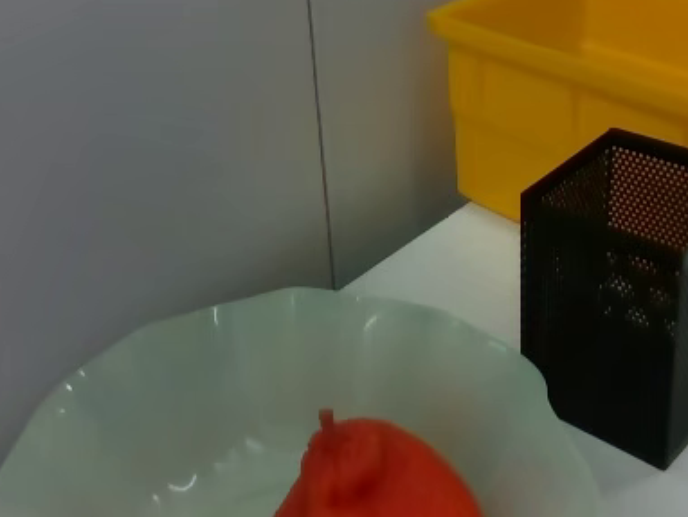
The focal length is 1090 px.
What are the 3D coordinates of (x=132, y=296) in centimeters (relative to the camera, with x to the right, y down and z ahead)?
(-10.0, 1.8, 51.7)

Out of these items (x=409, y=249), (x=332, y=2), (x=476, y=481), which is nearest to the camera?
(x=476, y=481)

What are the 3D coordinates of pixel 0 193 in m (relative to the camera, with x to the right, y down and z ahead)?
(-0.139, -0.026, 0.443)

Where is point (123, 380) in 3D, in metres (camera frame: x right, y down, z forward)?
(-0.090, 0.050, 0.449)

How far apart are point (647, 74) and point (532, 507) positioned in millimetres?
326

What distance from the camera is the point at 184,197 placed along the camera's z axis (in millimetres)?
518

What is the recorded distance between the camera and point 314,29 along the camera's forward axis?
54.0cm

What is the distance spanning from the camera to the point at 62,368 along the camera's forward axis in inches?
19.74

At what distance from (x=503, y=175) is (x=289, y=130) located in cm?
12.5

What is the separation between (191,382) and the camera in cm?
46.5

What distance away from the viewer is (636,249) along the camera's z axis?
0.410 m

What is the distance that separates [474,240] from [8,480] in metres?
0.294

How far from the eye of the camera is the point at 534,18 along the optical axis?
24.34 inches

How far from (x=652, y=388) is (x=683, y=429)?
3.2cm

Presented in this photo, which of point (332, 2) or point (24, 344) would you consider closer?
point (24, 344)

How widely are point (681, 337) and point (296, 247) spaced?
0.231m

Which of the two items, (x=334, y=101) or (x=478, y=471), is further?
(x=334, y=101)

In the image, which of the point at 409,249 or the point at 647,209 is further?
the point at 409,249

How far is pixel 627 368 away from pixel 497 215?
0.196m

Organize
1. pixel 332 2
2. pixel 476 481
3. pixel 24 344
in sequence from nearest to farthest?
pixel 476 481 → pixel 24 344 → pixel 332 2

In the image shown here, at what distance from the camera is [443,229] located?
24.28 inches

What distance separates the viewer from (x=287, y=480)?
0.462 meters

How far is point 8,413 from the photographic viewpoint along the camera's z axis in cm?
48.9
